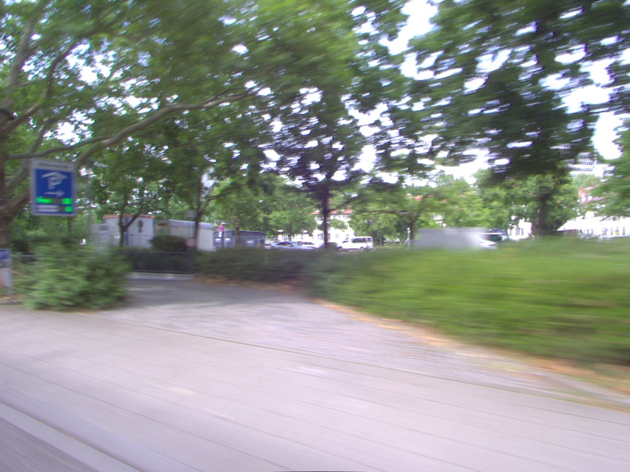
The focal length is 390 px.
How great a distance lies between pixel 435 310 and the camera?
555cm

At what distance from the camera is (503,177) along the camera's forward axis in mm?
12072

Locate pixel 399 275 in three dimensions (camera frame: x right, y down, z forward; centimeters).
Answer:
(168, 76, 773)

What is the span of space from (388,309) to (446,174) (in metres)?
21.6

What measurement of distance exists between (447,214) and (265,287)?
2017cm

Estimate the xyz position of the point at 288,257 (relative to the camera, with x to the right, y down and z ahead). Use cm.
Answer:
(-88, 69, 1260)

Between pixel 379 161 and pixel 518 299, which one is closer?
pixel 518 299

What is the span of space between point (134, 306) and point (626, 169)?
2533 cm

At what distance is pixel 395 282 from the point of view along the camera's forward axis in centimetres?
692

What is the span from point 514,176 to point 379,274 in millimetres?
6778

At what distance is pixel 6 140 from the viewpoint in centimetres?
1220

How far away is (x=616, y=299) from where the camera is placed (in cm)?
386

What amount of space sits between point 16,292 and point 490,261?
11.1 m

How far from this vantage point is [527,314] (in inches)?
176

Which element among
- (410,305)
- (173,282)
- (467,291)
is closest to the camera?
(467,291)

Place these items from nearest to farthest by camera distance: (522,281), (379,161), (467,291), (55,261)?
(522,281) < (467,291) < (55,261) < (379,161)

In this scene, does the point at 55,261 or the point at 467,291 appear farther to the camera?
the point at 55,261

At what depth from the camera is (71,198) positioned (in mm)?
11628

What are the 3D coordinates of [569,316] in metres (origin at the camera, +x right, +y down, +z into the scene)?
(2.75, 0.84, 4.15)

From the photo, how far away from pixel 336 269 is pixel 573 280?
5.88 meters

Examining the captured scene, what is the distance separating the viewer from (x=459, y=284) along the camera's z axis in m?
6.04

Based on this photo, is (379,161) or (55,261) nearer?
(55,261)

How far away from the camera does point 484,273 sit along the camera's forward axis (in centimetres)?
540
